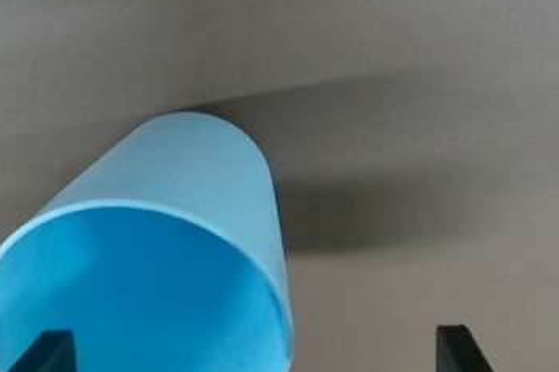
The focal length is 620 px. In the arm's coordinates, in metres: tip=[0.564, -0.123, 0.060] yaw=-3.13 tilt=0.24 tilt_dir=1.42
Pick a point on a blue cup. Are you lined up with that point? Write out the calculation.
Blue cup: at (184, 337)
Going straight down, the gripper lands at: (261, 309)
Offset right in the picture ≈ -0.025 m
Offset up in the picture ≈ -0.020 m
Picture right, in the arm's axes = (cos(yaw), sin(yaw)) = (cos(-3.13), sin(-3.13)) = (-1.000, -0.012)
Picture up, in the arm's axes = (-sin(yaw), cos(yaw)) = (0.012, -1.000)
Move = offset right * picture right + offset up * picture up = -0.025 * (-1.000, -0.012) + (-0.020) * (0.012, -1.000) = (0.025, 0.020) m
Target = tip + move = (0.564, -0.123) + (0.025, 0.020) = (0.589, -0.103) m
Length of the move = sqrt(0.025^2 + 0.020^2) = 0.032 m
Lined up (within 0.02 m)? 0.032 >= 0.02, so no
